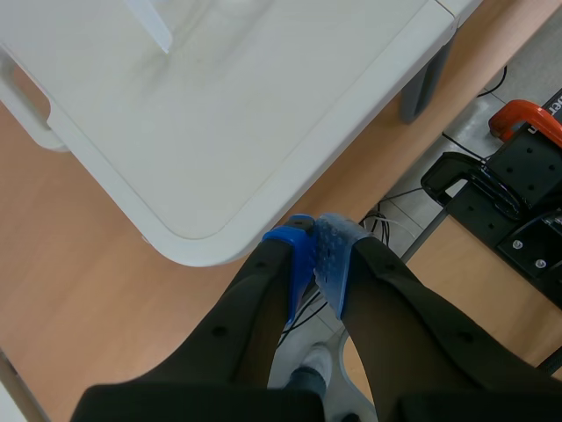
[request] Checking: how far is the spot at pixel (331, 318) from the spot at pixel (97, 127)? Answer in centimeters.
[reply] 103.8 centimeters
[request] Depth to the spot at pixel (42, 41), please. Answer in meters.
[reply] 0.315 meters
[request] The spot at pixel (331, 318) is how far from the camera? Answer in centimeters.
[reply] 118.4 centimeters
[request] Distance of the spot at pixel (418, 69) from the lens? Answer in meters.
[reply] 0.251 meters
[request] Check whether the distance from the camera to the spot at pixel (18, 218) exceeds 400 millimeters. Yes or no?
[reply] yes
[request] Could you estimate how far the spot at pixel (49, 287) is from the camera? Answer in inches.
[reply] 23.0 inches
